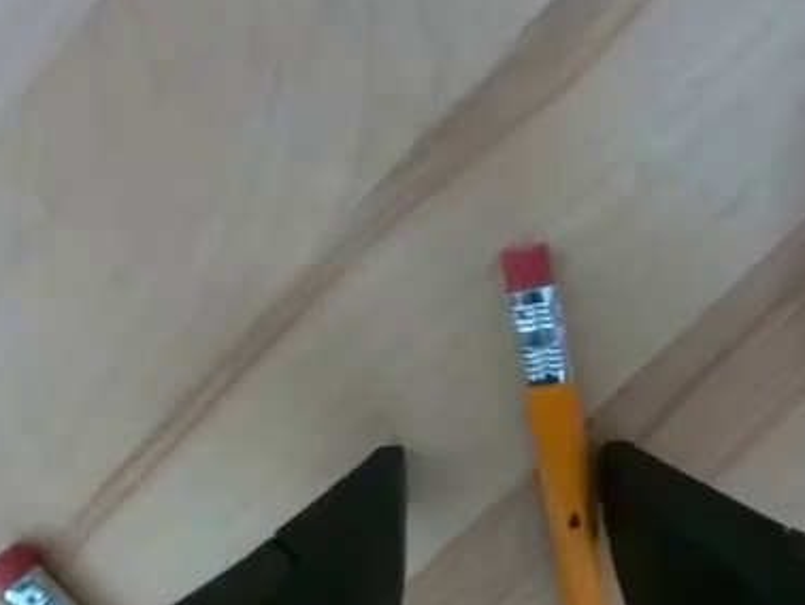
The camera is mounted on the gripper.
If each object's y is its pixel distance from the top edge of the image, which is farther from zero, the orange pencil @ (x=569, y=520) or the metal ferrule @ (x=537, y=346)?
[a] the metal ferrule [b] the orange pencil
=> [b]
Suppose the image were accidentally flipped top-to-bottom. On which side of centre would the orange pencil @ (x=569, y=520) then be, right or left?
[a] right [b] left
=> [a]
If a hand at the photo's centre reaches for the metal ferrule @ (x=537, y=346), does it go right or left?
[a] right [b] left
=> [a]
